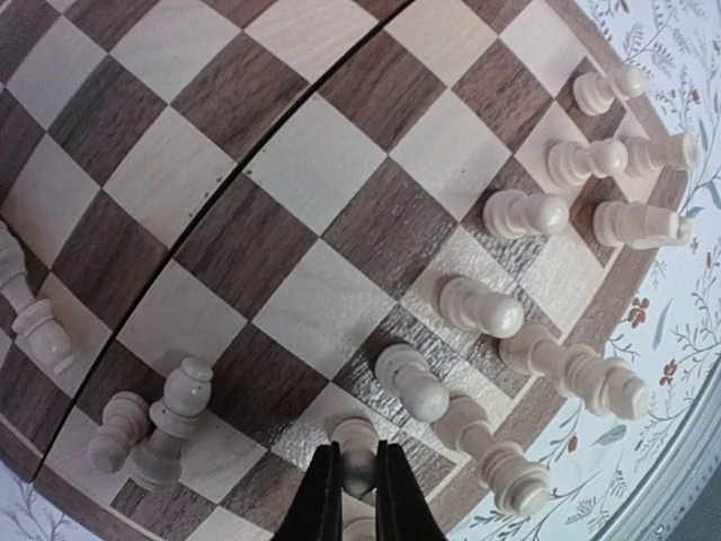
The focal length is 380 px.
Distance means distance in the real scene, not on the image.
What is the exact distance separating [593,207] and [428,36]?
0.09m

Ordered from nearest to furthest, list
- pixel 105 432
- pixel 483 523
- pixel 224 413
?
pixel 105 432
pixel 224 413
pixel 483 523

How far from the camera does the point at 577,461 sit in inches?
6.63

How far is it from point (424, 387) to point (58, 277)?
10.9cm

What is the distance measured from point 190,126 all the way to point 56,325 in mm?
69

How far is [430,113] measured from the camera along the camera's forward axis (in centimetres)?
10.8

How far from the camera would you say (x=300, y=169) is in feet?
0.34

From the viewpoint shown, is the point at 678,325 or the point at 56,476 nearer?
the point at 56,476

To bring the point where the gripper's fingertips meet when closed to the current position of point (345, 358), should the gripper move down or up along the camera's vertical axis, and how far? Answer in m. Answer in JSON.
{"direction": "up", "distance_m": 0.024}

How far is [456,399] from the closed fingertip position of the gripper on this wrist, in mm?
41

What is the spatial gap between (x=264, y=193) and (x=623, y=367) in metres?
0.10

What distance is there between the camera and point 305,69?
0.10 metres

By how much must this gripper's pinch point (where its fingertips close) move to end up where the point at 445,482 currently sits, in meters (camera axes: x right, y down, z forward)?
(0.032, 0.028, 0.030)

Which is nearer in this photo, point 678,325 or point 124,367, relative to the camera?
point 124,367

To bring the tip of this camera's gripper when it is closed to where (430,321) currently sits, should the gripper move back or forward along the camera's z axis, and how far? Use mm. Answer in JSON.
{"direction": "forward", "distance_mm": 21}

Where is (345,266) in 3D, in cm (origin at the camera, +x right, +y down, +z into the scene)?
(-0.4, 0.0, 10.8)

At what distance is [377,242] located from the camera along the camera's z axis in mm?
109

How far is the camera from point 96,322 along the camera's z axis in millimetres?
94

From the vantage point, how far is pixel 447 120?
4.30 inches

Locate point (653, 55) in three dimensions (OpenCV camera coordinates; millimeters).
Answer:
(175, -124, 157)

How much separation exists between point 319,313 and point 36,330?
83 millimetres

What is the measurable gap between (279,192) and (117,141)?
0.167 ft

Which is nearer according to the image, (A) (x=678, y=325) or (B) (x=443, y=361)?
(B) (x=443, y=361)

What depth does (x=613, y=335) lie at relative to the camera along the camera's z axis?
163 mm

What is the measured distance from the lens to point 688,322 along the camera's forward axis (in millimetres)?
179

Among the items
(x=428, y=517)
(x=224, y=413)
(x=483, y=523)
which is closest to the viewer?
(x=428, y=517)

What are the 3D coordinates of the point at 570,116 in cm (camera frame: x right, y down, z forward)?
(7.8, -5.4, 11.8)
